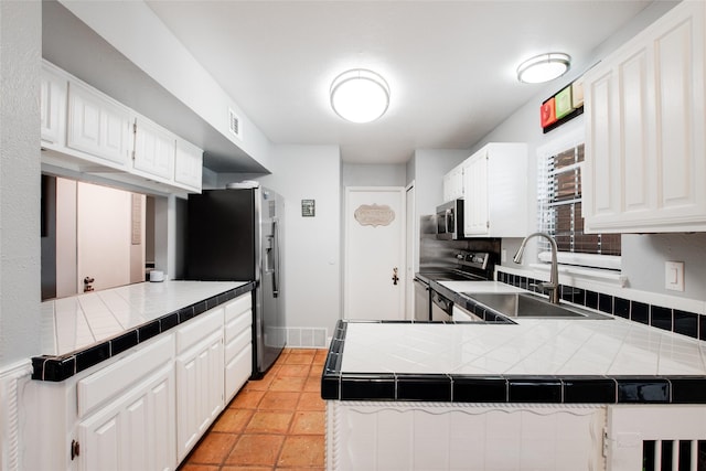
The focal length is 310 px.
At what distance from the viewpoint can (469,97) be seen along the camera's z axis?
8.32 feet

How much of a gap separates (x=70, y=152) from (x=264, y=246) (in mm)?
1629

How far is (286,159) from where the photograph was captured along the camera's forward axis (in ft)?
12.5

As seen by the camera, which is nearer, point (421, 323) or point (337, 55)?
point (421, 323)

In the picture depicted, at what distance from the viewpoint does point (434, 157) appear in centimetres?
400

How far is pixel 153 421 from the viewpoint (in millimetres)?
1471

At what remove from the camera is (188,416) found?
1.77 m

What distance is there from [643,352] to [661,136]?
2.49ft

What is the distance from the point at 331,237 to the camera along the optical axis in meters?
3.79

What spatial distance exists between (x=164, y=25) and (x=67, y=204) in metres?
1.53

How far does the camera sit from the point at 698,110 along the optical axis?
960 millimetres

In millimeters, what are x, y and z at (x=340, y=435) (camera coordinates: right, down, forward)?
(-36, 565, 879)

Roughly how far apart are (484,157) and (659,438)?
86.4 inches

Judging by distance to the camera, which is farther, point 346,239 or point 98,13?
point 346,239

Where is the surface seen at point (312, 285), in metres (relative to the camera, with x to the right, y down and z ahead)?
(-0.49, 0.61, 3.79)

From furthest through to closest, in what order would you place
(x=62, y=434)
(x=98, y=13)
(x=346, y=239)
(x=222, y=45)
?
(x=346, y=239) → (x=222, y=45) → (x=98, y=13) → (x=62, y=434)

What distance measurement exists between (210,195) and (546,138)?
2.85m

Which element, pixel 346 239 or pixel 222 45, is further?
pixel 346 239

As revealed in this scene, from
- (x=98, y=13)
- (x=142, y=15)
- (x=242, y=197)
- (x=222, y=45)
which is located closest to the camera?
(x=98, y=13)

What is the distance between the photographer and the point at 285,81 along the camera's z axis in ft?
7.46

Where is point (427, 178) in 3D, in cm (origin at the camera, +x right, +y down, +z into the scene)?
(96, -74, 399)

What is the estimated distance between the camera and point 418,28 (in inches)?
67.1

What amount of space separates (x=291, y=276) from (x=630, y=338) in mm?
3148
